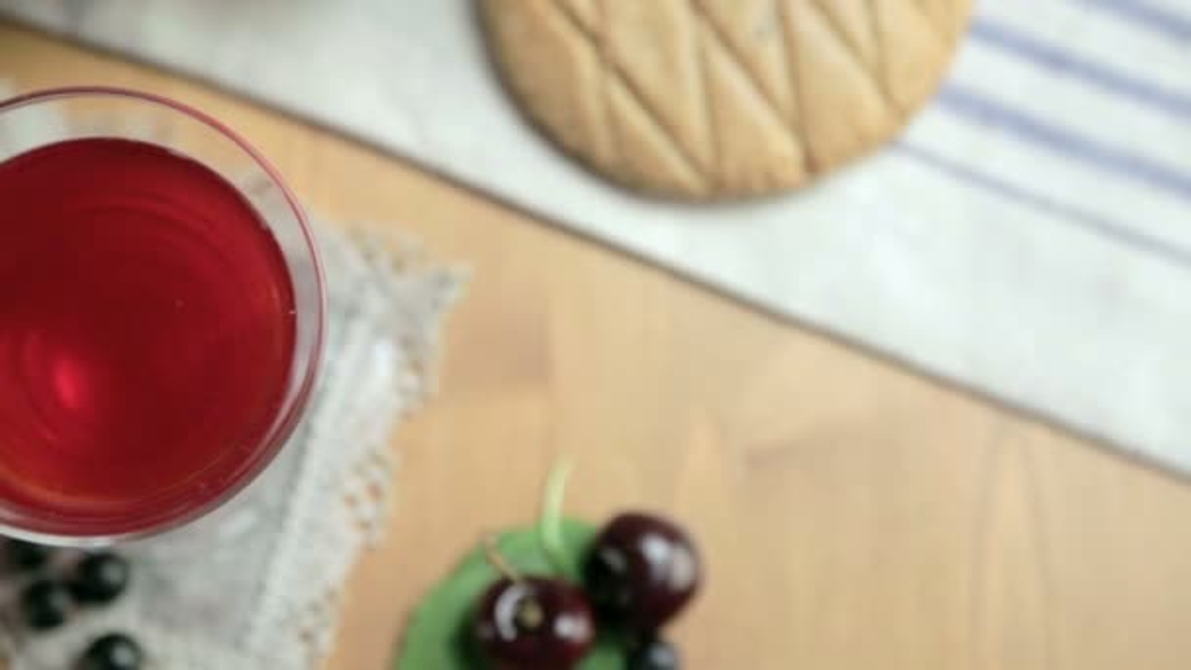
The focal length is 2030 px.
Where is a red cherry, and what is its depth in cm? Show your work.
Pixel: (641, 571)
Opposite edges: (616, 622), (668, 522)
Span in pixels = √((668 − 616)² + (622 − 522)²) = 113 px
Real span ≈ 2.3 cm
Depth = focal length × real span / span in pixels = 2030 × 2.3 / 113 = 41.3 cm
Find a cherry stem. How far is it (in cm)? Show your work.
Pixel: (555, 514)
Opposite edges: (555, 569), (563, 457)
Span in pixels = √((563 − 555)² + (569 − 457)²) = 112 px
Real span ≈ 2.3 cm
Depth = focal length × real span / span in pixels = 2030 × 2.3 / 112 = 41.7 cm
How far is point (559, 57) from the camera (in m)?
0.434
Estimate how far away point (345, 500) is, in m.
0.419
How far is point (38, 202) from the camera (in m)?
0.379
